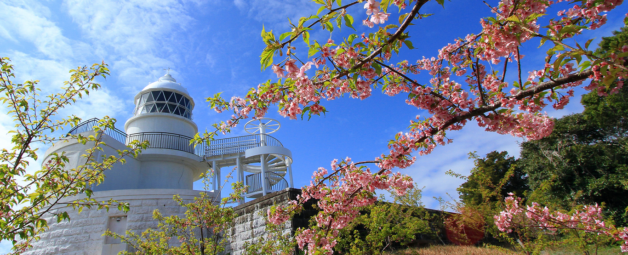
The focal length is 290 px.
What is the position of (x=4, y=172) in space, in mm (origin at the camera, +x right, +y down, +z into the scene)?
(-2875, 414, 2699)

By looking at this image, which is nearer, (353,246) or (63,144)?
(353,246)

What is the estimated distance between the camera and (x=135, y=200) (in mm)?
8109

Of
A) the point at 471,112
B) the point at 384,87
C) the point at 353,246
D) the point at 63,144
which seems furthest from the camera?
the point at 63,144

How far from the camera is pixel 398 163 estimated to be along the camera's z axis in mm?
2812

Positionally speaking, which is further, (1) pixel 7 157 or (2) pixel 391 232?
(2) pixel 391 232

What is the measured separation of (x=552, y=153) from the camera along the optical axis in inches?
556

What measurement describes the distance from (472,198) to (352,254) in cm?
1284

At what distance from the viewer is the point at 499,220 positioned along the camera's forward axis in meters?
5.25

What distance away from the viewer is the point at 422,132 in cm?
276

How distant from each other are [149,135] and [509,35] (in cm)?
1320

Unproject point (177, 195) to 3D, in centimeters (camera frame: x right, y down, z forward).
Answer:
(-282, 141, 600)

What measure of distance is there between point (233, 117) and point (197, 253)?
8.47 ft

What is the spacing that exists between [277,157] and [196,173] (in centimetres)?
419

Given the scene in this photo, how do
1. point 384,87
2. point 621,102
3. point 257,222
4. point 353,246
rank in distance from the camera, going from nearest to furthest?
point 384,87 < point 353,246 < point 257,222 < point 621,102

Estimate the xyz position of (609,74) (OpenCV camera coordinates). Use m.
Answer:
(1.56, -0.28, 1.53)

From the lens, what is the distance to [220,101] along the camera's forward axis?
300 cm

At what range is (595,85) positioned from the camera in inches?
79.3

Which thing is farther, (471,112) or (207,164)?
(207,164)

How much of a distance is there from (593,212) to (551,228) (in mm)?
701

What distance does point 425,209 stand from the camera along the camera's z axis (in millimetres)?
8555

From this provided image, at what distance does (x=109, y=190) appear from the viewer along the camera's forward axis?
9070mm

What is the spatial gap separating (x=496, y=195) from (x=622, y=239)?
11.2 feet
